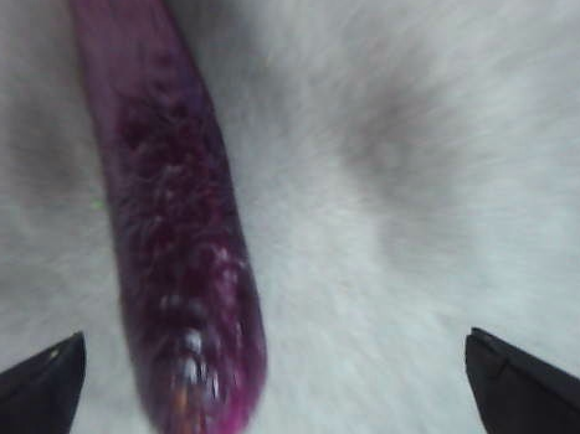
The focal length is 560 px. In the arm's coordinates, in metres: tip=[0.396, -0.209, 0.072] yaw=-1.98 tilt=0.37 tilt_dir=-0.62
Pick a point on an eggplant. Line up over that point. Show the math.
Eggplant: at (191, 321)
Going straight down, the gripper lands at: (268, 325)
Offset right in the picture ≈ -0.022 m
Offset up in the picture ≈ 0.003 m
Picture right, in the arm's axes = (cos(yaw), sin(yaw)) = (cos(-1.98), sin(-1.98)) = (-0.398, -0.917)
Picture up, in the arm's axes = (-sin(yaw), cos(yaw)) = (0.917, -0.398)
Move = offset right * picture right + offset up * picture up = -0.022 * (-0.398, -0.917) + 0.003 * (0.917, -0.398) = (0.012, 0.019) m
Goal = tip + move = (0.396, -0.209) + (0.012, 0.019) = (0.408, -0.190) m
Length of the move = sqrt(0.012^2 + 0.019^2) = 0.022 m
Lined up before moving (within 0.02 m)? 0.022 >= 0.02, so no
